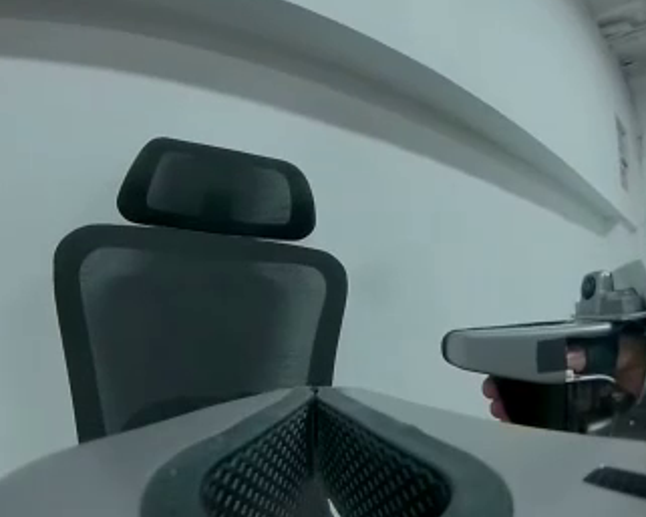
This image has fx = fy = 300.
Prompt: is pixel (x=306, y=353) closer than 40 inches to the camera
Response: yes

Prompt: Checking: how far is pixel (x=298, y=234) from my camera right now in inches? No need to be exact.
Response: 23 inches

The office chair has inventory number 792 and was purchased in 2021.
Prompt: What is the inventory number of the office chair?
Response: The inventory number of the office chair is 792.

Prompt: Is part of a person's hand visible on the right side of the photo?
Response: Yes, part of a hand is visible on the right side.

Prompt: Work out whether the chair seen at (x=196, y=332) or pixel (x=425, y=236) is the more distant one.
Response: pixel (x=425, y=236)

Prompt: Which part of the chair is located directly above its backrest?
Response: The headrest

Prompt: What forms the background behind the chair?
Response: A plain white wall

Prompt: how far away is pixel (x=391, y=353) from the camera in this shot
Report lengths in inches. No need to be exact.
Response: 31 inches

